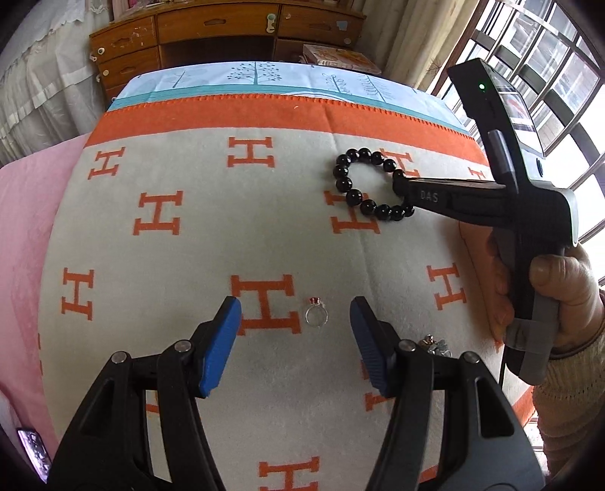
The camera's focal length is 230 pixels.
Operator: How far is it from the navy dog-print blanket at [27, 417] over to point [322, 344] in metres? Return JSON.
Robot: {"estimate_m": null}
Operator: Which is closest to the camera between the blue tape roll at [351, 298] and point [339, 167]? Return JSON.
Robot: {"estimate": null}
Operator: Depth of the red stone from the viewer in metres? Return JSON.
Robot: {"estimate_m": 0.161}
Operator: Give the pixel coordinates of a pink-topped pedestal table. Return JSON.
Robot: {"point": null}
